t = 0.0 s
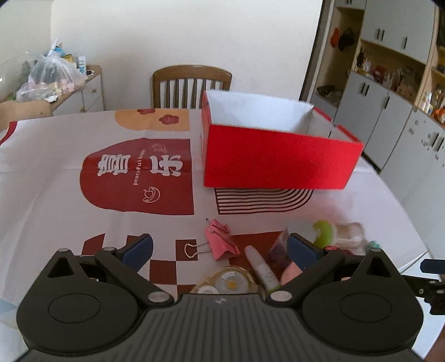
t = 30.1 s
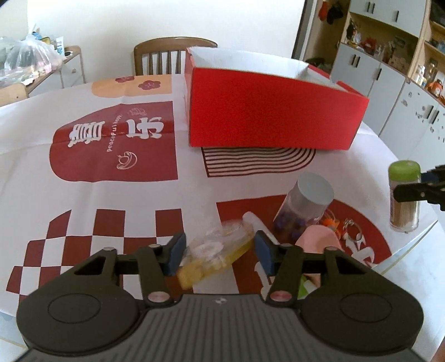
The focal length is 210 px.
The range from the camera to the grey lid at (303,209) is 173 mm.
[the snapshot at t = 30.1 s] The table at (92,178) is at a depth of 226 mm.
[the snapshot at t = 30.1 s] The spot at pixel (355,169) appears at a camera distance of 315 mm.
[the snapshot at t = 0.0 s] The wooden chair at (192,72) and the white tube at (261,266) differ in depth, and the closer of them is the white tube.
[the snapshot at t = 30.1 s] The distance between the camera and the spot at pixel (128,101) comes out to 378 mm.
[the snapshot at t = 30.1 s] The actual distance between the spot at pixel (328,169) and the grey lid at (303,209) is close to 171 mm.
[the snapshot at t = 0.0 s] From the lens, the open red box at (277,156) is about 303 mm away.
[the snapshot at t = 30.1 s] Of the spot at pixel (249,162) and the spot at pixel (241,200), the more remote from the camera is the spot at pixel (249,162).
